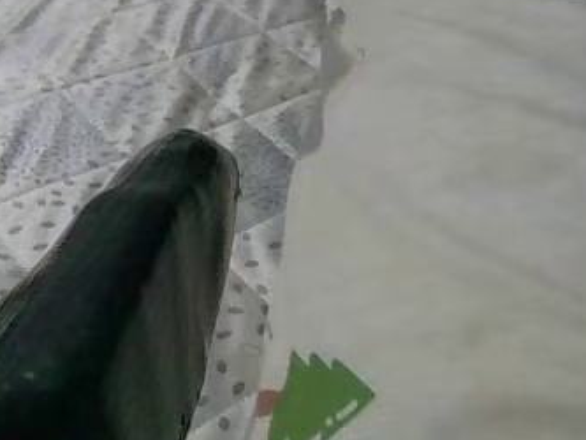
For this image, determine the depth of pixel [414, 247]. (in millimeters) 287 millimetres
Which would the camera see as farther away: pixel [414, 53] or the soft pillow near [560, 183]? pixel [414, 53]
From the camera, how far is pixel [241, 296] (millimeters)? 437 millimetres
What depth would a depth sensor at the camera report for pixel [294, 50] (millimeters)? 643 millimetres
